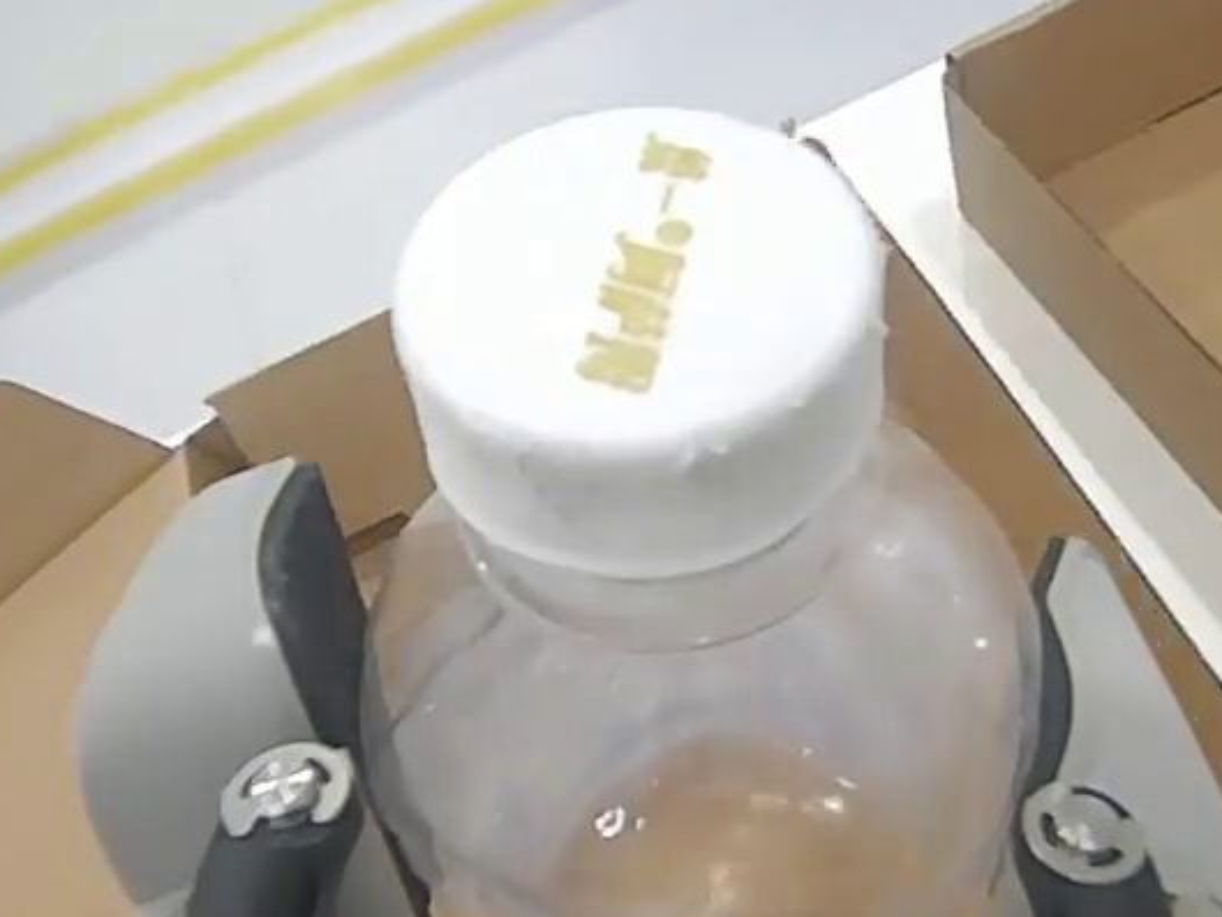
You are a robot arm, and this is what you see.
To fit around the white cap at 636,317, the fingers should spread 0.034 m.
